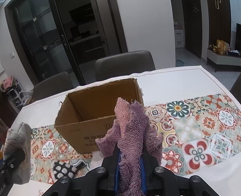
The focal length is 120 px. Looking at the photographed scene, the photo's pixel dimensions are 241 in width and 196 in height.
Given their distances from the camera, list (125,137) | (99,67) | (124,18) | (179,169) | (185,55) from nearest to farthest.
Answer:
(125,137), (179,169), (99,67), (124,18), (185,55)

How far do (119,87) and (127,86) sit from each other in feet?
0.086

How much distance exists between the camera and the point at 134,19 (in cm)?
117.1

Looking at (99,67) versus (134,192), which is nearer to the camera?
(134,192)

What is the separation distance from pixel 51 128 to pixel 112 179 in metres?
0.577

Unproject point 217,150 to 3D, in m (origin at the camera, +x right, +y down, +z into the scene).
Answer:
(0.298, 0.148, 0.254)

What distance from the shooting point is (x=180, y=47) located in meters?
3.196

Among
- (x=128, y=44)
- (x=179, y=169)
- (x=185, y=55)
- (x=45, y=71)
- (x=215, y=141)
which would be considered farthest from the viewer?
(x=185, y=55)

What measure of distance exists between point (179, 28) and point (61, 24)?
3.254 metres

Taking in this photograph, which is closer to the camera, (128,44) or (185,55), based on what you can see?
(128,44)

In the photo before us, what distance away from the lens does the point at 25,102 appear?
5.088 ft

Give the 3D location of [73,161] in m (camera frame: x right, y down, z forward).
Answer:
(-0.166, 0.210, 0.353)

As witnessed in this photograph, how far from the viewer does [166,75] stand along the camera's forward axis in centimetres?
64.1

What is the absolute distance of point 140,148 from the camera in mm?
97

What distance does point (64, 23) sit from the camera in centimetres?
289.8

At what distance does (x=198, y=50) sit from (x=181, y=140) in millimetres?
3034

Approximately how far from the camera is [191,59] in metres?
2.473

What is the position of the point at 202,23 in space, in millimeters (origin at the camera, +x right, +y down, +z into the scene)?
(1727, -1748, 1830)

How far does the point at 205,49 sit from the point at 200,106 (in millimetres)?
2563

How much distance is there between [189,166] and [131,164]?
27.7 centimetres

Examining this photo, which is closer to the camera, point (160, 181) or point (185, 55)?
point (160, 181)

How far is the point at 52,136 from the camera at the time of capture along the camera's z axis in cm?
47.1

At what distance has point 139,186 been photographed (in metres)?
0.072
